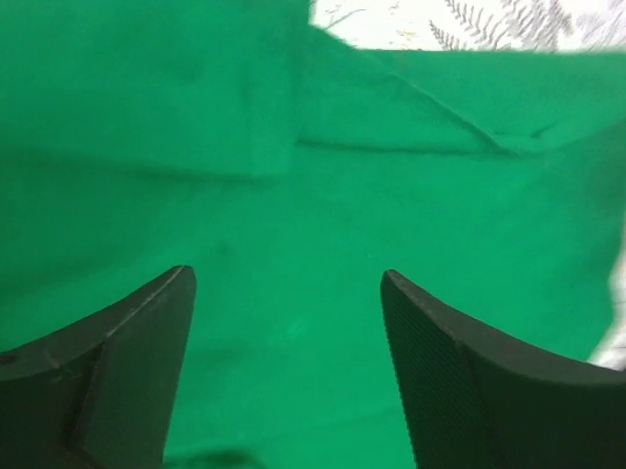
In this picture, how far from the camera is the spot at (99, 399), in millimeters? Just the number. 77
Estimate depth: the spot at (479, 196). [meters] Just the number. 0.317
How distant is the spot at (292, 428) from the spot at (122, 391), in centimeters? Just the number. 21.9
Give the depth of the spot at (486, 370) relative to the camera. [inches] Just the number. 2.8
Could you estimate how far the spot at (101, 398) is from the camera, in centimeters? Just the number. 7.8
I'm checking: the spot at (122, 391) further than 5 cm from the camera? yep
